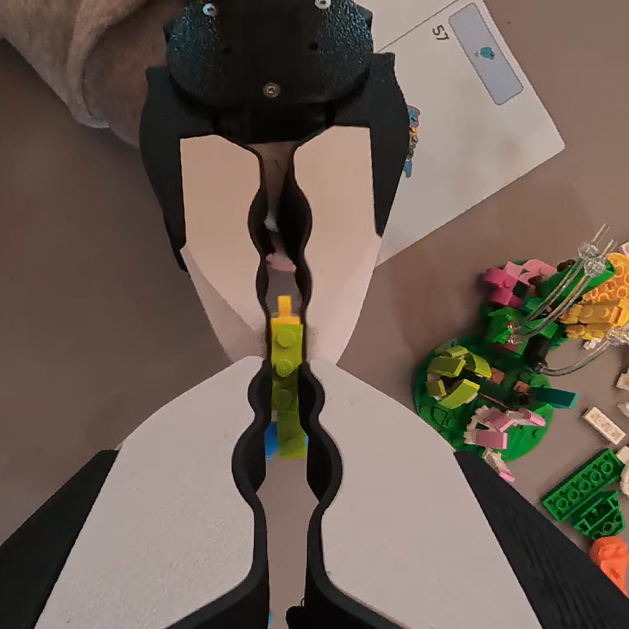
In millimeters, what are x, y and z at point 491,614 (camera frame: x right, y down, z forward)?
(22, 39, 64)

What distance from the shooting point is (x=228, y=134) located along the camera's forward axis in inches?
7.84

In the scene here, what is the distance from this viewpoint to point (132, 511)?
3.05 inches

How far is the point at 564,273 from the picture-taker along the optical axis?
276mm

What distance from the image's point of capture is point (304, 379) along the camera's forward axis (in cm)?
11.8

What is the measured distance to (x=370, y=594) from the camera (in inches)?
2.58

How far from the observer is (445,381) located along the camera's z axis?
27.2 cm

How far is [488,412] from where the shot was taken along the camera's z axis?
274mm

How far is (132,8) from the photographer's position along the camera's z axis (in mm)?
239

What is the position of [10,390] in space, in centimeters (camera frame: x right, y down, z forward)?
(-17.0, 4.5, 28.6)

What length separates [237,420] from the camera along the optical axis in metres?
0.100
